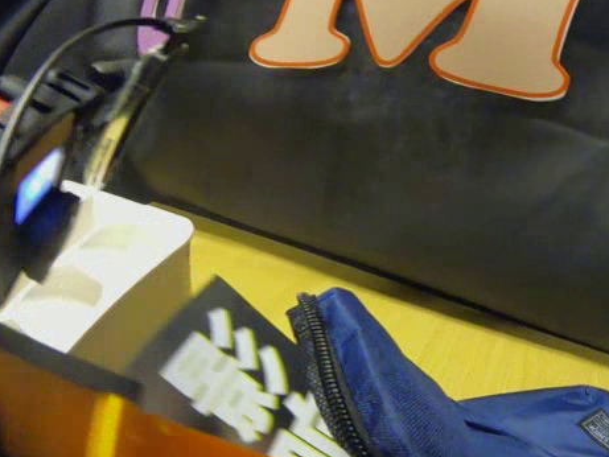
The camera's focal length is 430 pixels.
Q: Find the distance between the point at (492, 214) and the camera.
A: about 476mm
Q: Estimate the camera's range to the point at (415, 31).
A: about 433mm
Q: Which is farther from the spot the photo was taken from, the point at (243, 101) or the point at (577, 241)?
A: the point at (243, 101)
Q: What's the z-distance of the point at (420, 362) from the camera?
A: about 470mm
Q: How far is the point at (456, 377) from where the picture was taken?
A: about 440mm
